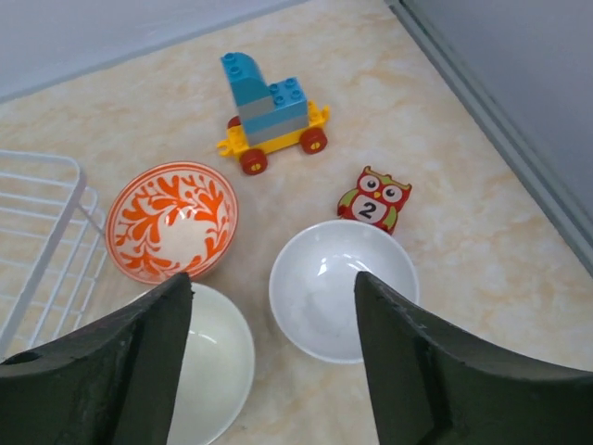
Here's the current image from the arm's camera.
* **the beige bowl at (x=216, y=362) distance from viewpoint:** 33.3cm
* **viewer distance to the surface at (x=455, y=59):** 46.9cm
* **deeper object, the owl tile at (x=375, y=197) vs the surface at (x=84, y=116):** the surface at (x=84, y=116)
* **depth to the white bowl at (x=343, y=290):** 35.1cm
